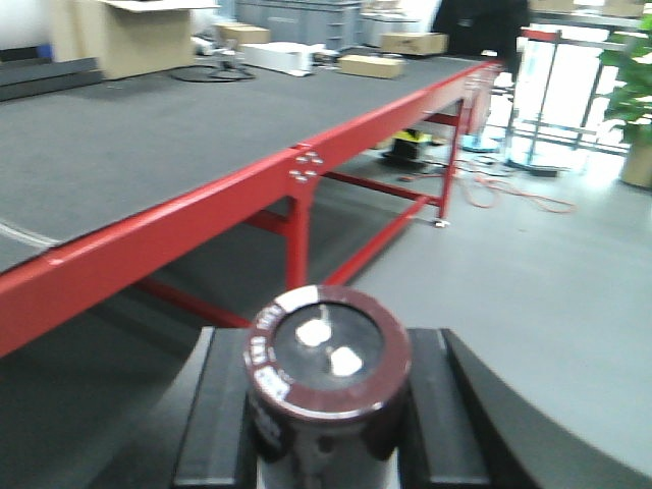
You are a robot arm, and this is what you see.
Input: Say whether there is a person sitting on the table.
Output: No, nobody is sitting on the table.
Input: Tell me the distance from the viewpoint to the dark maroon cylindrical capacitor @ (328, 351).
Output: From the viewpoint of this photo, the dark maroon cylindrical capacitor @ (328, 351) is 0.10 m away.
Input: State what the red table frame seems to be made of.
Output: painted metal
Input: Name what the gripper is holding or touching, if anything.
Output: a dark maroon cylindrical object
